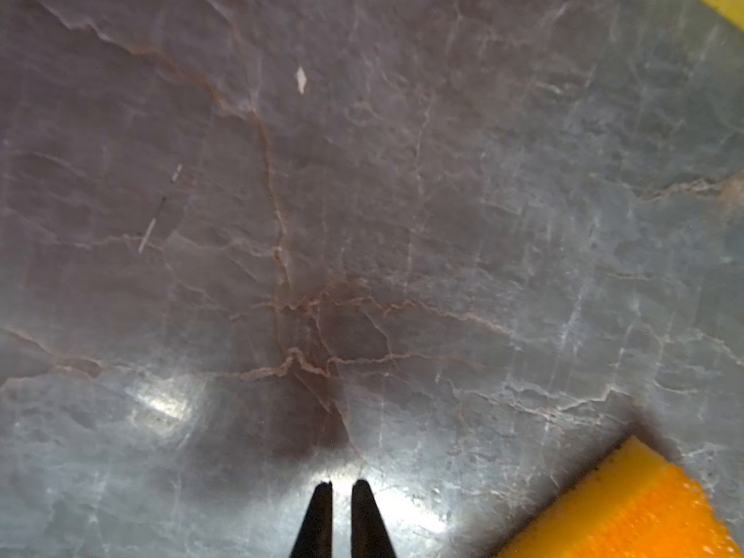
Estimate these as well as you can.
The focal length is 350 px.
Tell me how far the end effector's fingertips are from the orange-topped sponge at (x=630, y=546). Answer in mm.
approx. 90 millimeters

